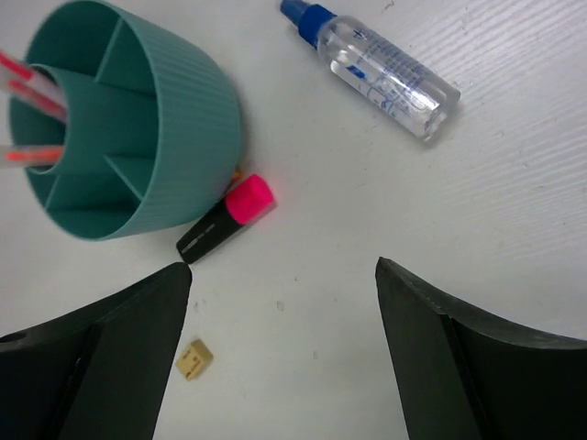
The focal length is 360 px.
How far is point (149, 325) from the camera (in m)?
0.11
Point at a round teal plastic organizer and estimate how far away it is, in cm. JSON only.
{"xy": [151, 139], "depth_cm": 23.8}
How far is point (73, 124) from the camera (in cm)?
19.3
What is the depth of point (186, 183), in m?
0.23
